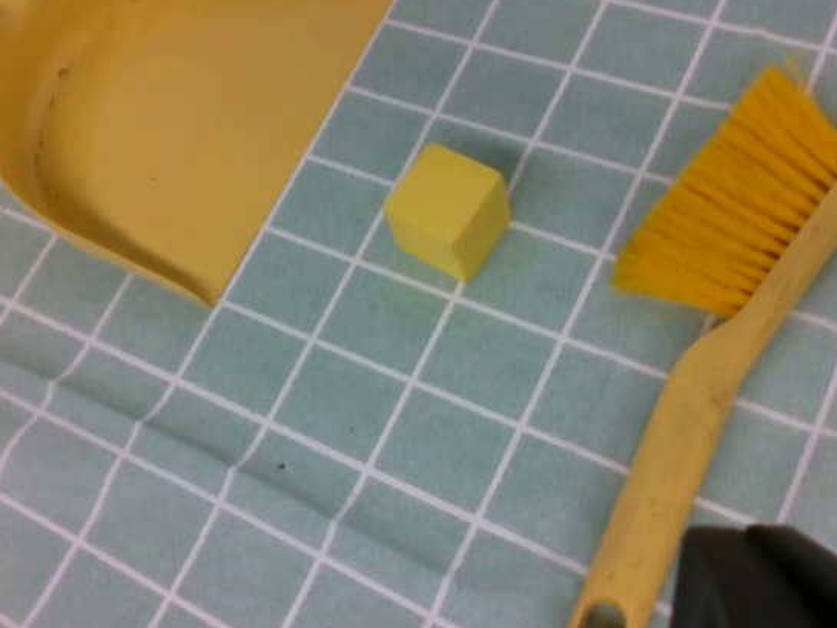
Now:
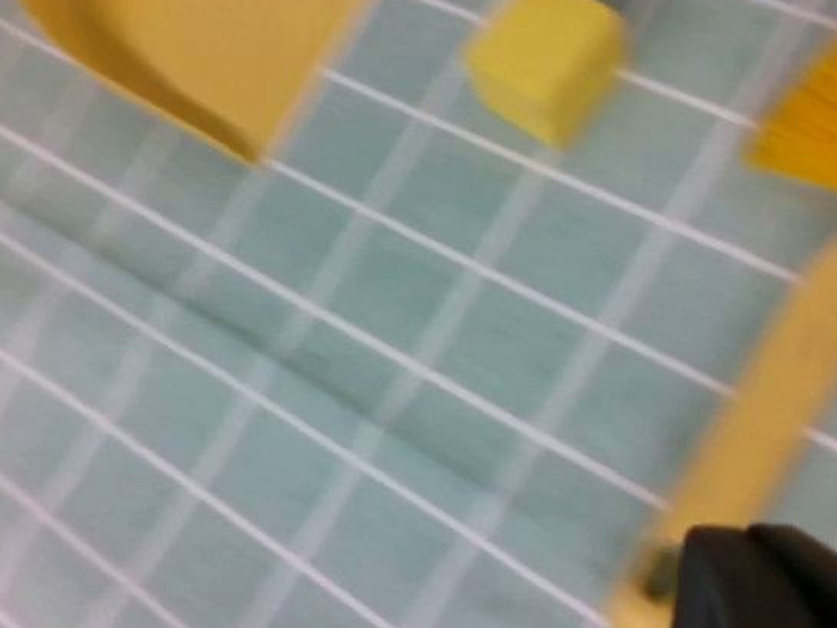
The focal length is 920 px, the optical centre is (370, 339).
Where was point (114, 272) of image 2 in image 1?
[82, 403]
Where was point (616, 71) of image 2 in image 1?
[508, 220]
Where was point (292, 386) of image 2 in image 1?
[253, 492]
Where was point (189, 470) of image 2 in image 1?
[159, 576]
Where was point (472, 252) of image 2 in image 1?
[401, 368]
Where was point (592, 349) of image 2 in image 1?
[509, 442]
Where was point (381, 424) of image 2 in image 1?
[337, 520]
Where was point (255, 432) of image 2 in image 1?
[221, 536]
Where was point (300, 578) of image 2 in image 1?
out of view
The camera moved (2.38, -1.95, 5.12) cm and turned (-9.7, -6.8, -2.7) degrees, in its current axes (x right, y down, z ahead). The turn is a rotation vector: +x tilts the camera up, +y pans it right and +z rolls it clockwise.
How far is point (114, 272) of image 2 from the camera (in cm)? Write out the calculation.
Match in image 1: (82, 403)
Lens distortion: small
Without the rotation = (82, 403) rotated by (9.7, 6.8, 2.7) degrees = (199, 236)
Parallax in x = 199 - 114 = 85 px
Pixels from centre = 199 - 370 = -171 px
Depth = (focal length · move right - pixels from centre · move ahead) / parallax = (920 · 2.38 - (-171) · 5.12) / 85 = (2189.6 - (-875.52)) / 85 = 3065.12 / 85 = 36.1 cm
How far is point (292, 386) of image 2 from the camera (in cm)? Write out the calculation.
Match in image 1: (253, 492)
Lens distortion: small
Without the rotation = (253, 492) rotated by (9.7, 6.8, 2.7) degrees = (361, 331)
Parallax in x = 361 - 292 = 69 px
Pixels from centre = 361 - 370 = -9 px
Depth = (focal length · move right - pixels from centre · move ahead) / parallax = (920 · 2.38 - (-9) · 5.12) / 69 = (2189.6 - (-46.08)) / 69 = 2235.68 / 69 = 32.4 cm
